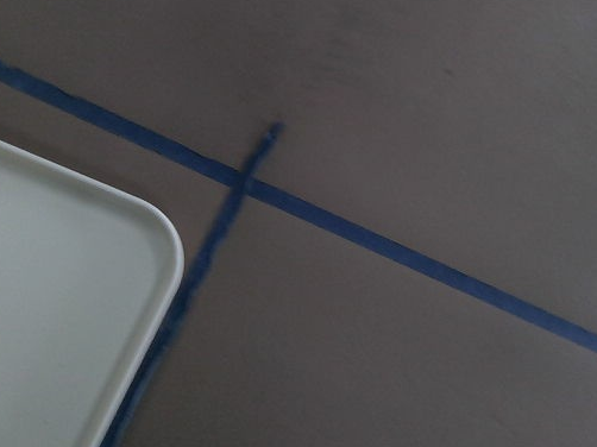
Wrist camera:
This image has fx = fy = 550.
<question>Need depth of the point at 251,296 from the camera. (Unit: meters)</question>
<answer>0.287 m</answer>
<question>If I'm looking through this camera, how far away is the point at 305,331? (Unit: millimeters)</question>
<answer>289 mm</answer>
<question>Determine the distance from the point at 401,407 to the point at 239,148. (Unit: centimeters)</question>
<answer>16.1 cm</answer>
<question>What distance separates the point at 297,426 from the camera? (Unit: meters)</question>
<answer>0.287 m</answer>
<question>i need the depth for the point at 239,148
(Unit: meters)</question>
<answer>0.291 m</answer>
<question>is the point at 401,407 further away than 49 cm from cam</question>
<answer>no</answer>
